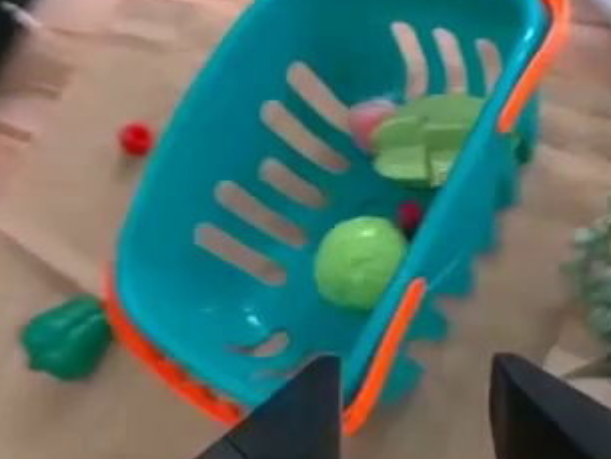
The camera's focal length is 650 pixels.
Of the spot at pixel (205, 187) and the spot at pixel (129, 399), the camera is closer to the spot at pixel (205, 187).
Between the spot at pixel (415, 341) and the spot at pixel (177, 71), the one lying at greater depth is the spot at pixel (177, 71).
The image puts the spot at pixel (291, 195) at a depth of 0.40 meters.
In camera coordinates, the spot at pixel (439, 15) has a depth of 0.34 meters.
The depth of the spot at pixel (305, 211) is 0.40 meters.
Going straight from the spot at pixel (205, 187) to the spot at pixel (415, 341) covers 0.14 meters.
